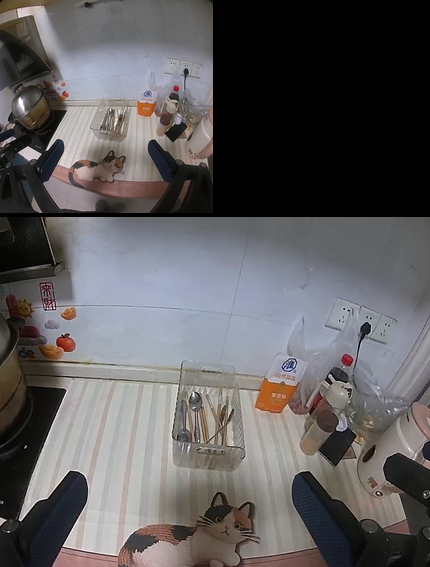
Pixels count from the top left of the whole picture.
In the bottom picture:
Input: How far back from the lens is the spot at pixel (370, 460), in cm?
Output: 54.2
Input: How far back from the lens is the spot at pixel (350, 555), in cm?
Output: 6.3
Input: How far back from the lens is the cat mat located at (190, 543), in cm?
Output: 40.3
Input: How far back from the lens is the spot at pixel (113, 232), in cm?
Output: 40.7
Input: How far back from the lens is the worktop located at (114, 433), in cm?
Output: 54.8
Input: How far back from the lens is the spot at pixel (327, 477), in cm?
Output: 56.3
